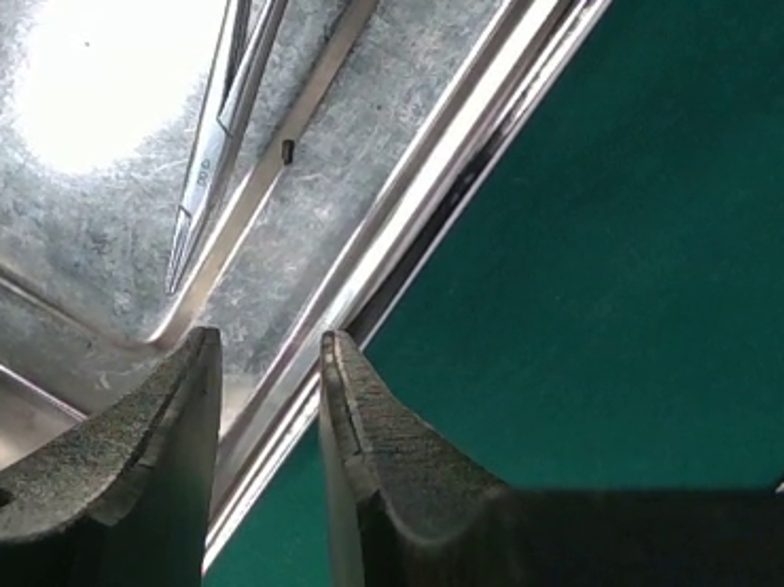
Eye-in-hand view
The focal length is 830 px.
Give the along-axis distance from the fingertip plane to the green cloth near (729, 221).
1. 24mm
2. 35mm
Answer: 2. 35mm
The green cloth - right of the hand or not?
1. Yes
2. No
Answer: 1. Yes
